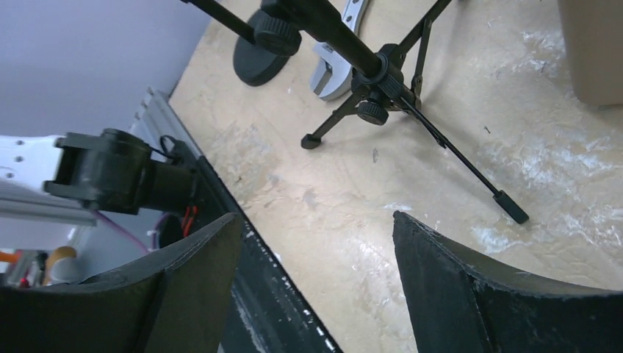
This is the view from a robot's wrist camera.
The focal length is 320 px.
- end effector advance needed to reach the tripod near [382, 81]: 10.3 cm.
- the tripod near [382, 81] side relative to gripper (left/right): Right.
